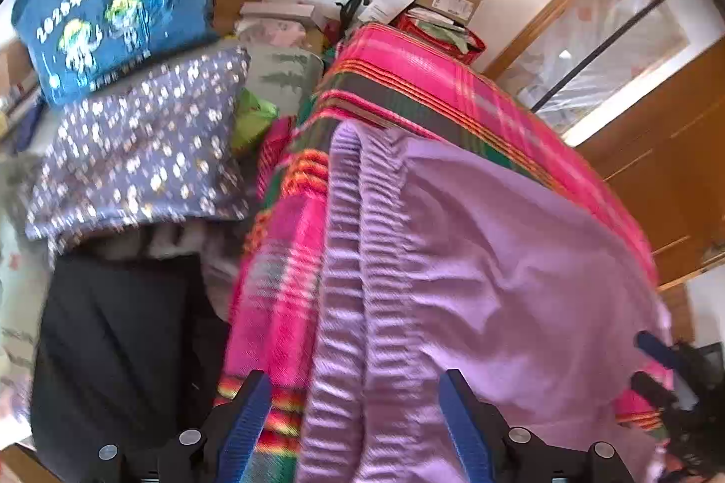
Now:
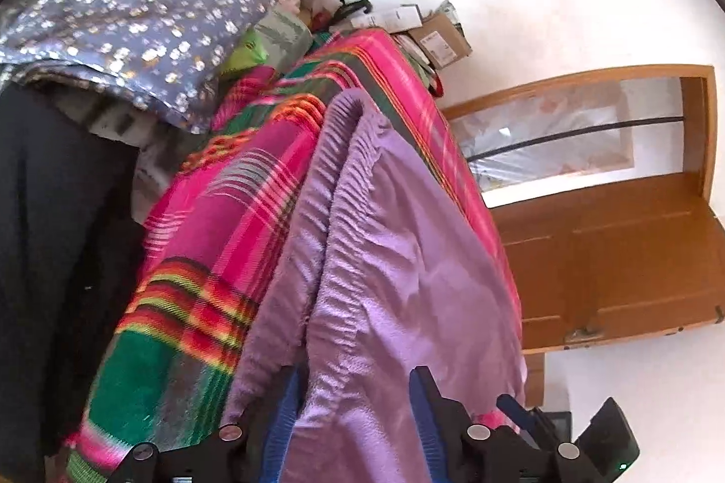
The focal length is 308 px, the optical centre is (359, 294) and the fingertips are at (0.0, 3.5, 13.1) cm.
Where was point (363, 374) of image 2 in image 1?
[436, 422]
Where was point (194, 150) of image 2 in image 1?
[247, 231]
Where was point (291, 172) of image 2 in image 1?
[310, 248]
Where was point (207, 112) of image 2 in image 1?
[237, 198]
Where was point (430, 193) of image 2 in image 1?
[490, 177]
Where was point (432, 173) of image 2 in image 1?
[490, 150]
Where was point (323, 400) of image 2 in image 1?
[391, 458]
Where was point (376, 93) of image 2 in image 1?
[389, 99]
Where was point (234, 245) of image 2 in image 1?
[272, 349]
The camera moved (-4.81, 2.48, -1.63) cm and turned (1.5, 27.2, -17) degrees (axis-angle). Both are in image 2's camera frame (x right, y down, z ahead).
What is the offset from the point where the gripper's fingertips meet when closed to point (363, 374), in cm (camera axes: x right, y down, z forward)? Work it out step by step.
Same point in image 1: (436, 422)
Lens distortion: small
Without the rotation = (436, 422) rotated by (-1.5, -27.2, 17) degrees = (245, 430)
Parallax in x = 245 − 363 = -118 px
Pixels from centre = 245 − 359 = -114 px
Depth = (focal length × move right − pixels from centre × move ahead) ÷ parallax = (308 × (-4.81) − (-114) × (-1.63)) ÷ (-118) = (-1481.48 − 185.82) ÷ (-118) = -1667.3 ÷ (-118) = 14.1 cm
Right of the camera = (x − centre x) × depth ÷ focal length = (363 − 359) × 14.1 ÷ 308 = 0.2 cm
Down from the camera = (y − centre y) × depth ÷ focal length = (374 − 294) × 14.1 ÷ 308 = 3.7 cm
From the fingertips = (right, down, depth) − fingertips = (0.2, 3.7, 14.1) − (0.0, 3.5, 13.1) = (0.2, 0.2, 1.0) cm
Between the fingers? maybe
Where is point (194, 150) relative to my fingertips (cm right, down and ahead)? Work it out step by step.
Same point in image 1: (247, 231)
Lens distortion: too large to triangulate
Depth ≈ 21.0 cm
Right of the camera ≈ -13.8 cm
Down from the camera ≈ -12.0 cm
From the fingertips = (right, down, depth) − fingertips = (-13.8, -12.0, 21.0) − (0.0, 3.5, 13.1) = (-13.8, -15.5, 7.9) cm
Between the fingers? no
